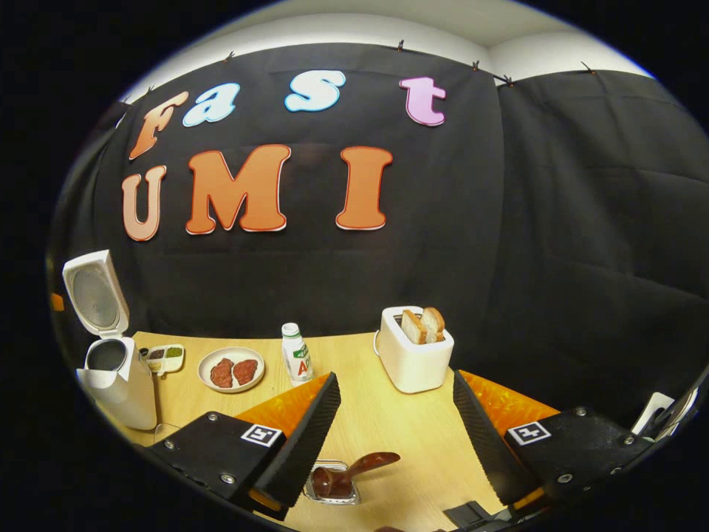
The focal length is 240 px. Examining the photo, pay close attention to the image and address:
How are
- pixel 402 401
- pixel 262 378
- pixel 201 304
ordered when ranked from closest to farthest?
pixel 402 401 → pixel 262 378 → pixel 201 304

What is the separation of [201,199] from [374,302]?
73.7cm

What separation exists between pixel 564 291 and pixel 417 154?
709mm

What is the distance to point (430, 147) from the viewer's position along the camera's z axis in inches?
27.55

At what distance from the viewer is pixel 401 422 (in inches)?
14.94

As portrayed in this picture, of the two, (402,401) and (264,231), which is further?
(264,231)

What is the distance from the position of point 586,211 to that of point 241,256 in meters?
1.107

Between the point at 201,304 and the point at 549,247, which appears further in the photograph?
the point at 201,304

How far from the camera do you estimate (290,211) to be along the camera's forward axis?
2.309ft

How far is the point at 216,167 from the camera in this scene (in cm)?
61.7

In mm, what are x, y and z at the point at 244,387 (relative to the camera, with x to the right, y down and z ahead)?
(-289, 330, 467)

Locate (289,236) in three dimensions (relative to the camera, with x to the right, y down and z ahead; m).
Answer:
(-0.206, -0.106, 0.724)

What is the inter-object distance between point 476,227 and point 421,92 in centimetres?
64.7

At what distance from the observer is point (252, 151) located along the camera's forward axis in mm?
625

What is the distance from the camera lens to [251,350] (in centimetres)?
62.3

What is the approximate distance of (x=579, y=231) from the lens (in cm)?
46.4

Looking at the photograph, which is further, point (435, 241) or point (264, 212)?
point (435, 241)

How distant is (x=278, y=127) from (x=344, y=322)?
0.798 m

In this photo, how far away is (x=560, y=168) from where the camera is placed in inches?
19.78

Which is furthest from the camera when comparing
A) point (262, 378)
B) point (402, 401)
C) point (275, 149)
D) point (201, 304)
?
point (201, 304)

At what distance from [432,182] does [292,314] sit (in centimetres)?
70.6

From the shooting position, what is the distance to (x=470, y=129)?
691 millimetres

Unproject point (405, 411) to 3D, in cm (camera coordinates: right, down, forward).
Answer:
(9.5, 35.6, 41.0)
